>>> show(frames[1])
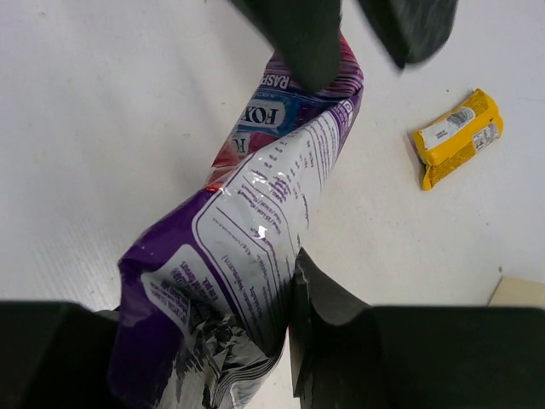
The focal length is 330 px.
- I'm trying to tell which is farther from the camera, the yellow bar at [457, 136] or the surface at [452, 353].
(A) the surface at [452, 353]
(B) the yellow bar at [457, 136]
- (B)
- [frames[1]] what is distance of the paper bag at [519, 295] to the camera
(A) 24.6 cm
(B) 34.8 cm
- (B)
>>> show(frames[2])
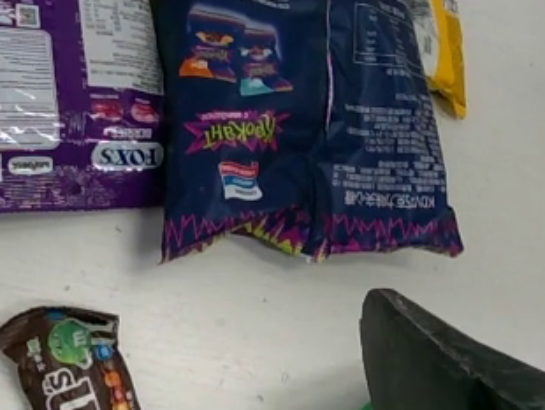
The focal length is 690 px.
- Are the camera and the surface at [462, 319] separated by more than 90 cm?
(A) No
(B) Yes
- (A)
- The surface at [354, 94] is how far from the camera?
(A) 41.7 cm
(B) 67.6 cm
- (A)
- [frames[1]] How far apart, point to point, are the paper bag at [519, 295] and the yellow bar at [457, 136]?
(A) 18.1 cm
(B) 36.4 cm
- (A)
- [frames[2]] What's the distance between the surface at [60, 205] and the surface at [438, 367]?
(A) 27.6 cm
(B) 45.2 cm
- (A)
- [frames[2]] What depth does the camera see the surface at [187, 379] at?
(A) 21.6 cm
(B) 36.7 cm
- (B)
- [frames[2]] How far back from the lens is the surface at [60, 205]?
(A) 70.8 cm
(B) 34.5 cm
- (B)
